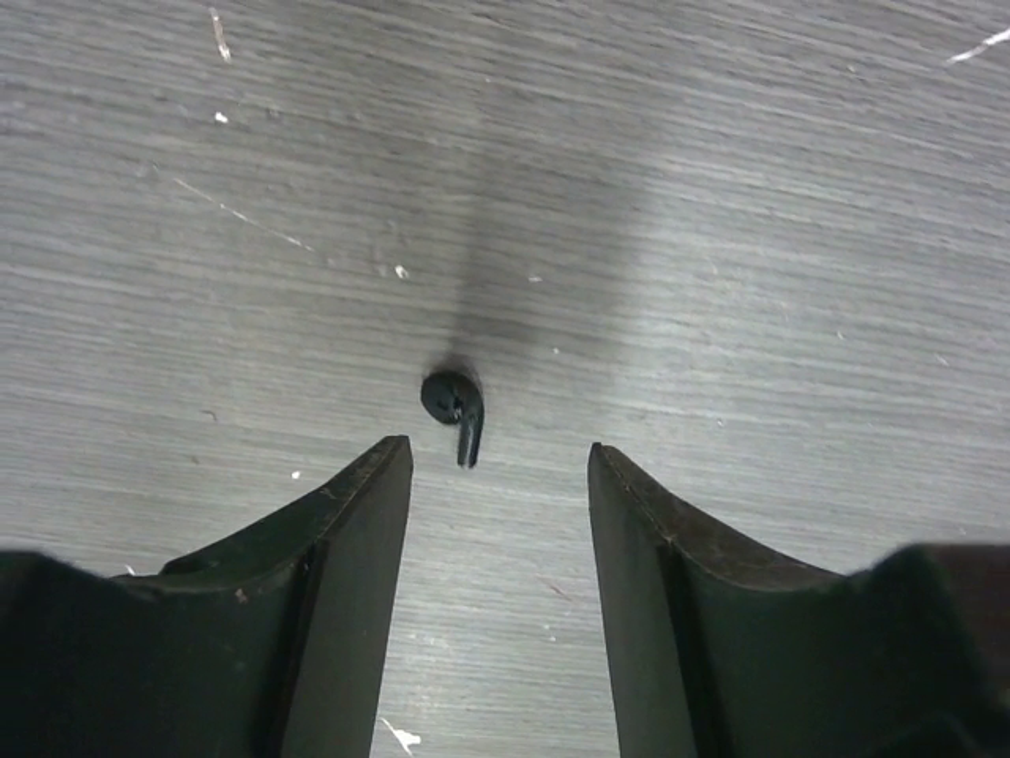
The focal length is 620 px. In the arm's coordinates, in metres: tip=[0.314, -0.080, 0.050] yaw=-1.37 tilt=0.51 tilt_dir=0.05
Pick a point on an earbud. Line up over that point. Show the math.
Earbud: at (450, 395)
Where the gripper would land: (487, 396)
Gap right in the image: about -0.011 m
Gap up in the image: about 0.003 m
Image right, in the arm's axes = (cos(yaw), sin(yaw)) = (cos(-1.37), sin(-1.37)) = (0.199, -0.980)
Image up, in the arm's axes = (-sin(yaw), cos(yaw)) = (0.980, 0.199)
Move = gap right * image right + gap up * image up = -0.011 * (0.199, -0.980) + 0.003 * (0.980, 0.199) = (0.001, 0.011) m
New position = tip + move = (0.314, -0.080) + (0.001, 0.011) = (0.315, -0.069) m
Distance to move = sqrt(0.001^2 + 0.011^2) = 0.011 m
Already lined up (within 0.02 m)? 0.011 < 0.02, so yes
